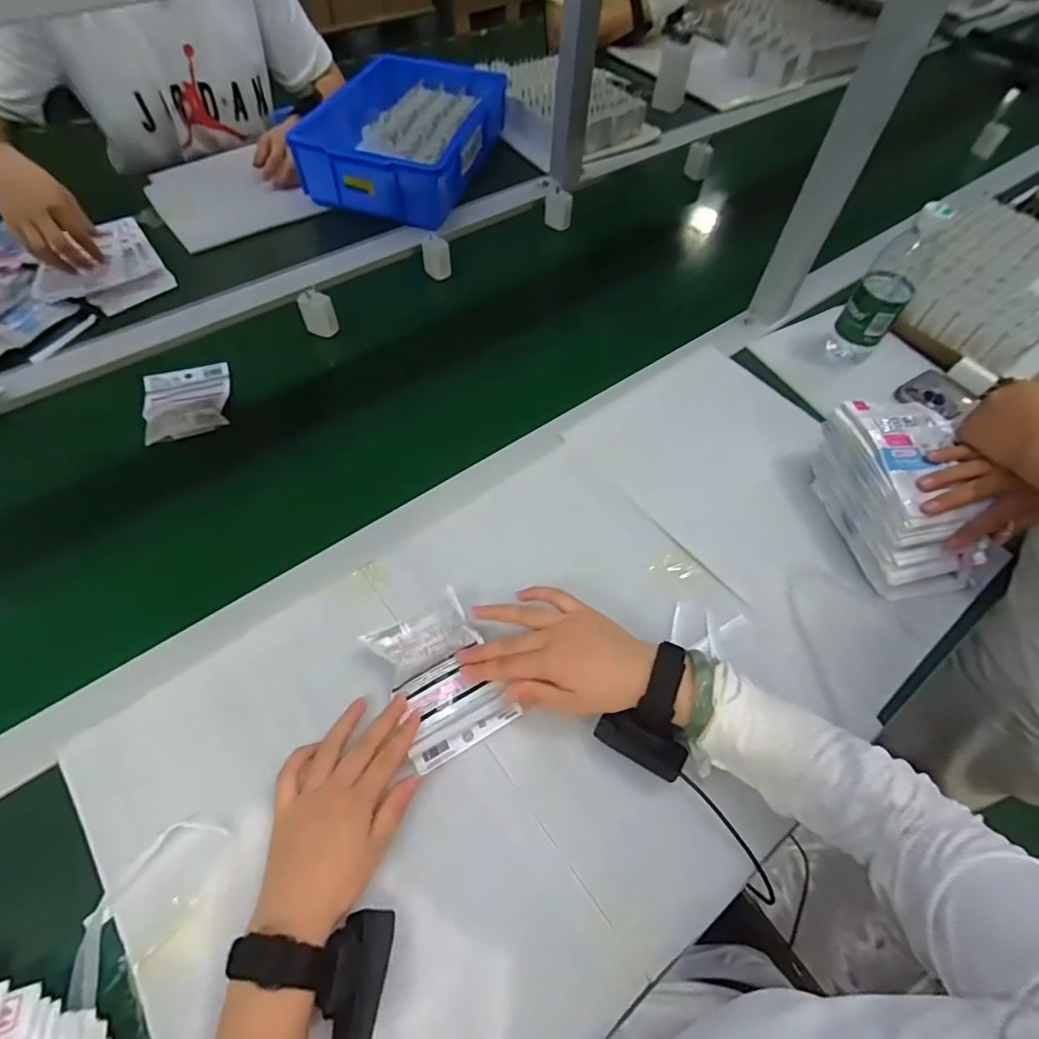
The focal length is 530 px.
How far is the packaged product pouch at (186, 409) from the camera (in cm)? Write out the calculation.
Edges: (141, 412), (230, 396)
Real size ~ 10.8 cm
Apparent size = sqrt((230 - 141)**2 + (412 - 396)**2) = 90 px
Depth = focal length * real size / apparent size = 530 * 10.8 / 90 = 63.6 cm
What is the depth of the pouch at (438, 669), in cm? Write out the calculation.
Edges: (401, 622), (472, 746)
Real size ~ 12.3 cm
Apparent size = sqrt((472 - 401)**2 + (746 - 622)**2) = 143 px
Depth = focal length * real size / apparent size = 530 * 12.3 / 143 = 45.6 cm
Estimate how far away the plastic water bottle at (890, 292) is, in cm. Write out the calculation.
Edges: (946, 202), (833, 361)
Real size ~ 23.9 cm
Apparent size = sqrt((946 - 833)**2 + (361 - 202)**2) = 195 px
Depth = focal length * real size / apparent size = 530 * 23.9 / 195 = 65.0 cm
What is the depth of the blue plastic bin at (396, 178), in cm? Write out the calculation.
Edges: (286, 138), (499, 138)
Real size ~ 36.5 cm
Apparent size = 499 - 286 = 213 px
Depth = focal length * real size / apparent size = 530 * 36.5 / 213 = 90.8 cm
